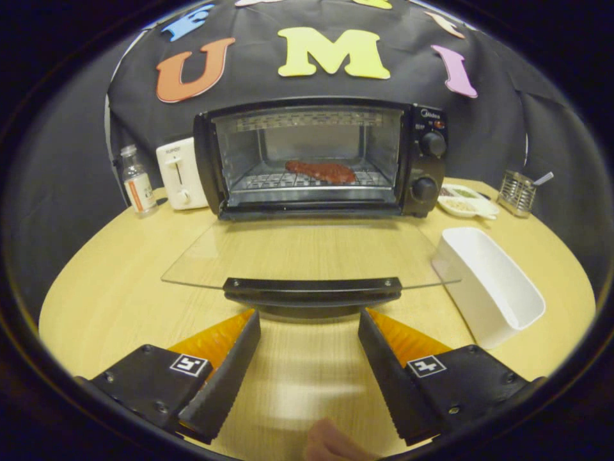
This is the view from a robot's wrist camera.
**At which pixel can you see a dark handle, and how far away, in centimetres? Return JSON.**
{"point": [313, 291], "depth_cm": 14.2}

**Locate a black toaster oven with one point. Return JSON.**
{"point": [320, 157]}

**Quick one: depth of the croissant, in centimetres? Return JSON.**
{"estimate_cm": null}

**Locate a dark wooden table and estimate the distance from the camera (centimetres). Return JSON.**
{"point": null, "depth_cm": null}

